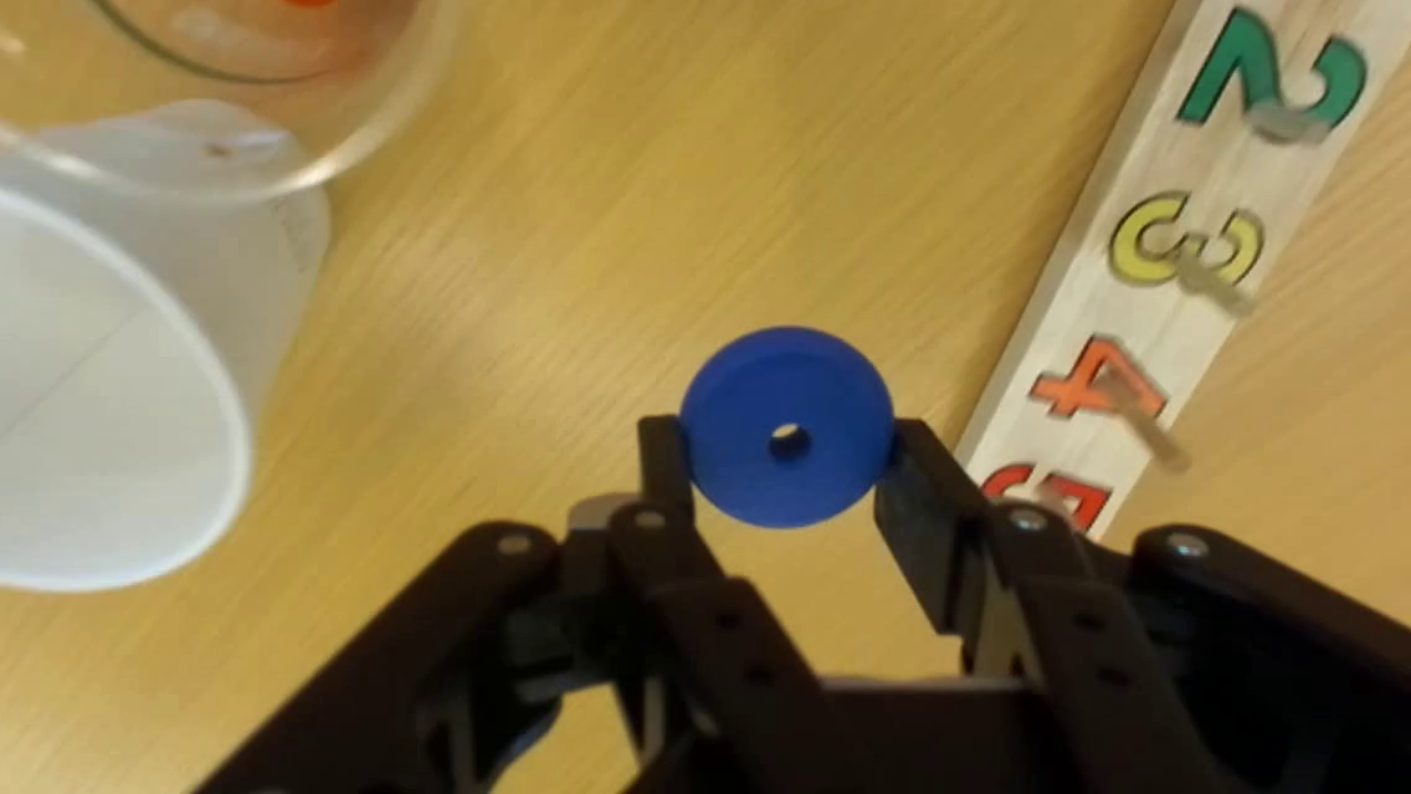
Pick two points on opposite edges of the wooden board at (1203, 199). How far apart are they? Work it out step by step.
Real span ≈ 5.7 cm
Edge pixels: (1104, 150), (1288, 241)
Span in pixels = sqrt((1288 - 1104)^2 + (241 - 150)^2) = 205 px
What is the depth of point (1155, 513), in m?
0.31
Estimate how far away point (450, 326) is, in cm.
27.4
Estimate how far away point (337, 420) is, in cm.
29.1
